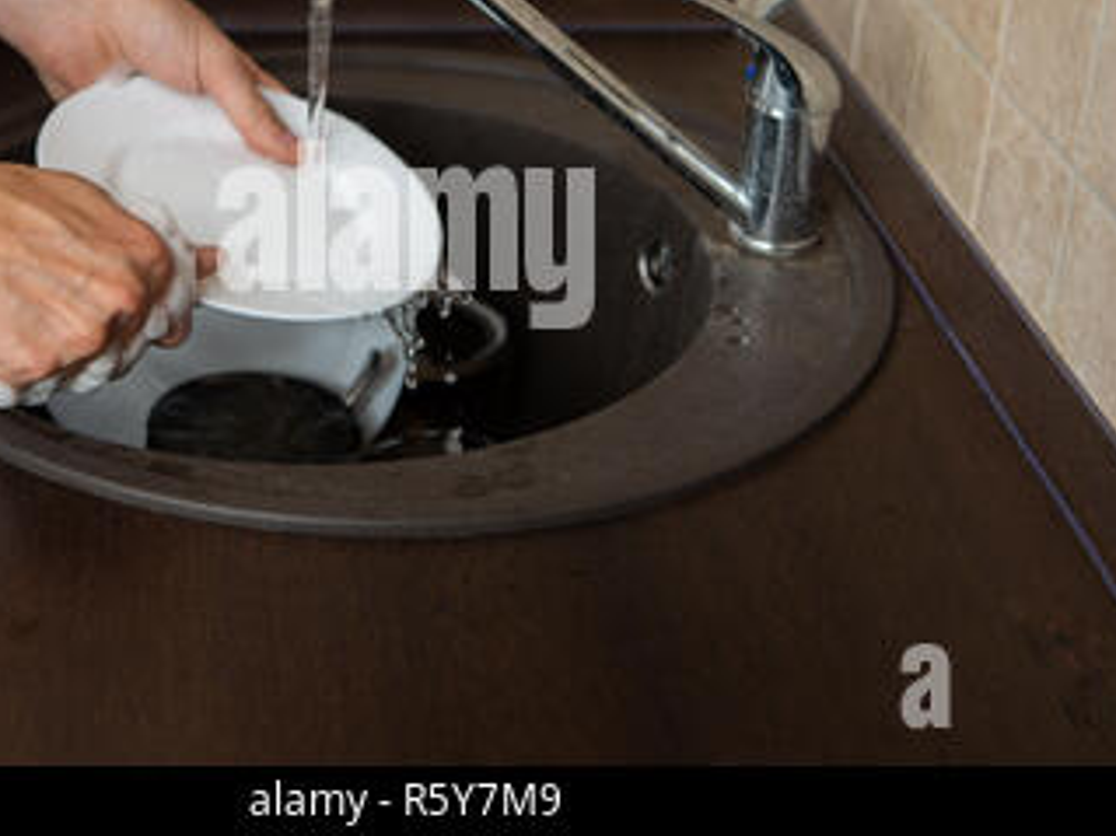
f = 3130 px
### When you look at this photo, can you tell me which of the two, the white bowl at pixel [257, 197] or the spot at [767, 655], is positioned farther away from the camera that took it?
The white bowl at pixel [257, 197].

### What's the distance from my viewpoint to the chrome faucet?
Around 1.43 m.

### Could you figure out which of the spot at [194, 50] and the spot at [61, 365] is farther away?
The spot at [194, 50].

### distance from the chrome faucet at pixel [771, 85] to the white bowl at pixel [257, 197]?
Around 0.26 m.

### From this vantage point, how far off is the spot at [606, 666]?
Around 1.20 m.

